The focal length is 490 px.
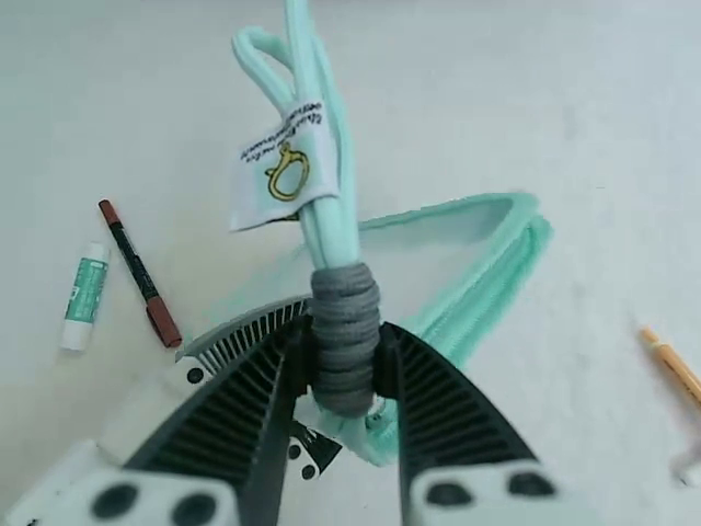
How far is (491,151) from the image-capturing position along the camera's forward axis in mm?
356

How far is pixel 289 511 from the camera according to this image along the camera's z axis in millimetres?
318

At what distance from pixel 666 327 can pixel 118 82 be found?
452 millimetres

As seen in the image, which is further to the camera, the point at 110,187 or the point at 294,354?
the point at 110,187

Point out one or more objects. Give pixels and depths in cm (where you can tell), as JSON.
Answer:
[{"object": "yellow pencil", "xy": [670, 372], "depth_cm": 31.0}, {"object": "glue stick", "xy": [83, 294], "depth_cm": 35.4}, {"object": "brown pen", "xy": [137, 269], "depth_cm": 36.2}, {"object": "mint cord", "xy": [326, 235]}]

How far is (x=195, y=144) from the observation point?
0.390 meters

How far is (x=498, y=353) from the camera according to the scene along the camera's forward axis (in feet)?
1.060

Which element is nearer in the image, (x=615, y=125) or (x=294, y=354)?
(x=294, y=354)

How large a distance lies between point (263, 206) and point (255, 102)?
289 mm

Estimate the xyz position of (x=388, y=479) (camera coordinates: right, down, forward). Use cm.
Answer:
(1.8, 13.7, 31.5)

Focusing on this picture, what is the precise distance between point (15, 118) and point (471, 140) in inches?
14.98

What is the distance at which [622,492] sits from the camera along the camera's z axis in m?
0.296

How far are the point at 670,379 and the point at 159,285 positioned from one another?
1.148ft

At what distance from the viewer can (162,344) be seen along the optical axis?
1.152 feet

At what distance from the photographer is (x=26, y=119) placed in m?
0.418

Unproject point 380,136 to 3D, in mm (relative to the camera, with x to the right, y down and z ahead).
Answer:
(15, -95, 371)

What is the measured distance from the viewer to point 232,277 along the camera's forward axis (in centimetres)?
35.7
